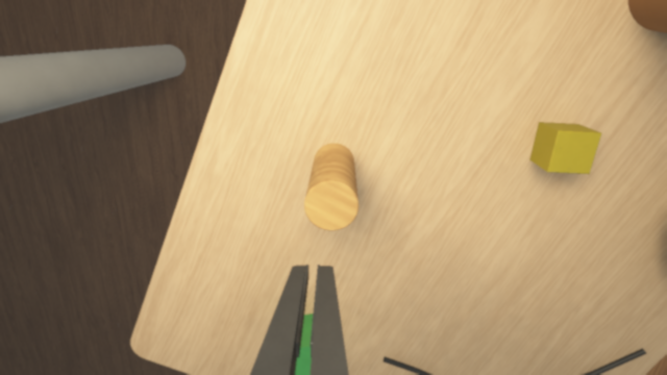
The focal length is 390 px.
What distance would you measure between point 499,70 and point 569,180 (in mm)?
100

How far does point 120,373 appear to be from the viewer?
1.627 metres

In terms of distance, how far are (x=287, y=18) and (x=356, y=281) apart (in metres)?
0.205

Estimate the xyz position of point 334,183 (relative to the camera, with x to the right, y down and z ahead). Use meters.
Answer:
(0.000, -0.002, 0.207)

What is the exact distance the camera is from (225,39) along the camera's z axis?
1.136 m

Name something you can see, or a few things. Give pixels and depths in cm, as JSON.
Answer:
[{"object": "block", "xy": [565, 147], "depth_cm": 24.9}, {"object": "cylinder", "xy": [332, 189], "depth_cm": 20.9}]

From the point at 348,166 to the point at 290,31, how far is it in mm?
96

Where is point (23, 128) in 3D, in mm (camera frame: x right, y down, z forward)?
(-988, -188, 1247)

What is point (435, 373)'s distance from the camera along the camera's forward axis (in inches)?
14.08

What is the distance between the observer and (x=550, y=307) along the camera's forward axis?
1.077ft

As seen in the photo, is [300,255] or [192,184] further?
[300,255]

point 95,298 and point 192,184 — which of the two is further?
point 95,298

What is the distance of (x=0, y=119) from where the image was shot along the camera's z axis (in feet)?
1.807

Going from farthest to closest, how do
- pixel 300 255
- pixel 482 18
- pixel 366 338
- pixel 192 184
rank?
pixel 366 338
pixel 300 255
pixel 192 184
pixel 482 18

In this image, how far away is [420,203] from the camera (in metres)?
0.295

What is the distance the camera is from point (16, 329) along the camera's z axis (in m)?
1.552

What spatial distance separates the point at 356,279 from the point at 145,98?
112.2cm

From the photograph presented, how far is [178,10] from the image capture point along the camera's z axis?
3.643 feet
